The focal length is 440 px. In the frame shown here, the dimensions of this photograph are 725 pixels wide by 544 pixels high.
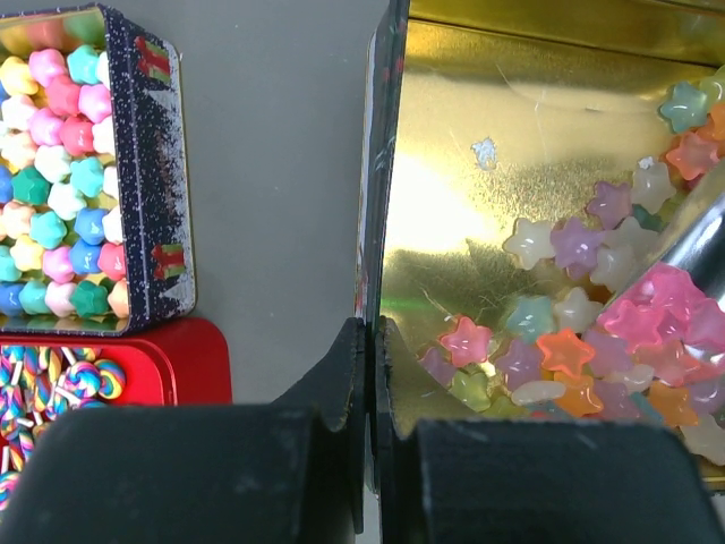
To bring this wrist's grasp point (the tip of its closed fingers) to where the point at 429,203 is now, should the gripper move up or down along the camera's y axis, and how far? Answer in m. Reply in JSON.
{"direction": "up", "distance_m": 0.051}

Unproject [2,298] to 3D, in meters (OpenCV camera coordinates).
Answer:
(-0.247, 0.018, 0.296)

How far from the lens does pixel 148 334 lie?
23.9 centimetres

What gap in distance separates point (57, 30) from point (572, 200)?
28.9cm

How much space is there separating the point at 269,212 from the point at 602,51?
19.0 centimetres

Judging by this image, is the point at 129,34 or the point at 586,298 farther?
the point at 129,34

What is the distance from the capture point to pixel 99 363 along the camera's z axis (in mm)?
295

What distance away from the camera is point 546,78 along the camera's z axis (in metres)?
0.205

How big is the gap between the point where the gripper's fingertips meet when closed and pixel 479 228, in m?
0.084

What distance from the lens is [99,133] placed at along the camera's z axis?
0.260 meters

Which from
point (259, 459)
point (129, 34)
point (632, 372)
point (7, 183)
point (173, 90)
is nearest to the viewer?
point (259, 459)

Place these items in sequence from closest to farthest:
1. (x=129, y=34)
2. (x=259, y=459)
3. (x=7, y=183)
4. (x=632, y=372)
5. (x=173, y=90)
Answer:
1. (x=259, y=459)
2. (x=632, y=372)
3. (x=129, y=34)
4. (x=173, y=90)
5. (x=7, y=183)

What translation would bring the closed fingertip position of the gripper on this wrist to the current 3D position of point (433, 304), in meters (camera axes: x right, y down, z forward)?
(0.028, -0.005, 0.051)

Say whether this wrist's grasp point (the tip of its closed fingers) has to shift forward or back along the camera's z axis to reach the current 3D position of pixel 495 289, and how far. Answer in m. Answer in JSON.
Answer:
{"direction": "forward", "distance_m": 0.052}

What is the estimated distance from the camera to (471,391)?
19.0 centimetres

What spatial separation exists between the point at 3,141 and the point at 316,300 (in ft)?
0.751

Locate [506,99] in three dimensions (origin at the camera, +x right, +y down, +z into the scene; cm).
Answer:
(6.4, -8.1, 20.4)

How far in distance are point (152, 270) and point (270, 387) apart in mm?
99

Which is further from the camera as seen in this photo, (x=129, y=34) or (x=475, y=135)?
(x=129, y=34)

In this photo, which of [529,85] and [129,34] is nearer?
[529,85]

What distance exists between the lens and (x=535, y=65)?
8.05 inches

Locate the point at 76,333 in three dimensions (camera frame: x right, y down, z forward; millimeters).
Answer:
(-159, 33, 238)

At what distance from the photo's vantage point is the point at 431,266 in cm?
20.1

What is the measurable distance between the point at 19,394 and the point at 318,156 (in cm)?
26.4

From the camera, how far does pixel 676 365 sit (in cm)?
18.6

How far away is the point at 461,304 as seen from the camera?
0.657 ft

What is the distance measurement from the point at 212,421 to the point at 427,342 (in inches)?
6.67
